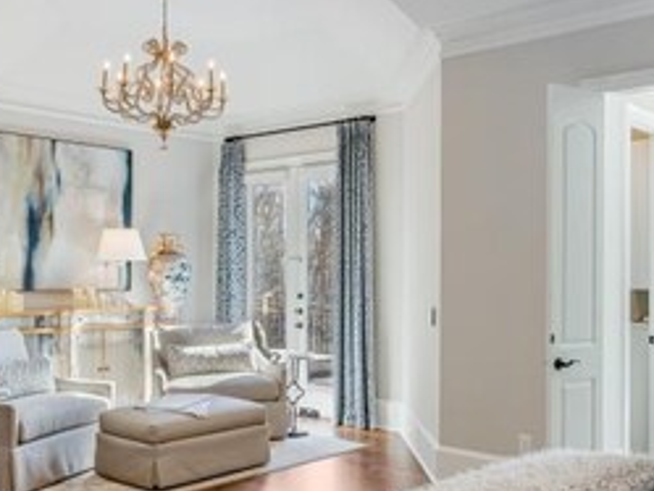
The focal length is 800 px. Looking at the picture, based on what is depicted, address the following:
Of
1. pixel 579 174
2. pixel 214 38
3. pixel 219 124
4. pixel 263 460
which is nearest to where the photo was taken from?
pixel 579 174

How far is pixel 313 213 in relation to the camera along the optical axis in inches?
290

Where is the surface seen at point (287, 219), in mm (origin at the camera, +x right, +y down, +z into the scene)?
(-362, -240, 7508)

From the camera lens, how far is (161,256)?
7.16m

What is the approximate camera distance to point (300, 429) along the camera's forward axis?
21.4ft

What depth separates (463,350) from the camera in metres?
4.76

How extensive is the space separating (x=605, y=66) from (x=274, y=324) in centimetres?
429

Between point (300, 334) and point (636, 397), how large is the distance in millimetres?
3236

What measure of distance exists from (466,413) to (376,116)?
9.71 ft

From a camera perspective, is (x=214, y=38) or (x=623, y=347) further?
(x=214, y=38)

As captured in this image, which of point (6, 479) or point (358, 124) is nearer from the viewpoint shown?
point (6, 479)

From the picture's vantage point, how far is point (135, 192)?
24.6 ft

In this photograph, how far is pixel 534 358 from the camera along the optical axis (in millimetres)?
4428

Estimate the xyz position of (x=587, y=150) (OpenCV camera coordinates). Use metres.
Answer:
(1.38, -0.50, 4.26)

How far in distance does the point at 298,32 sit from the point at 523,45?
2467 millimetres

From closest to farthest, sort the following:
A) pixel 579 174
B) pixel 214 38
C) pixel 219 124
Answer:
pixel 579 174, pixel 214 38, pixel 219 124

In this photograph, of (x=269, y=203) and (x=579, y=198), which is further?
(x=269, y=203)

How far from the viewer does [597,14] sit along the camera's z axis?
4.25m

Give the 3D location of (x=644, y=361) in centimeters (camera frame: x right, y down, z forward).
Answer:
(201, 73, 503)

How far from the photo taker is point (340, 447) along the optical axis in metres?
5.88

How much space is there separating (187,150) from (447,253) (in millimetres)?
3820

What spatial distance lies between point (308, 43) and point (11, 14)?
2254 millimetres

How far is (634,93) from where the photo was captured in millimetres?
4514
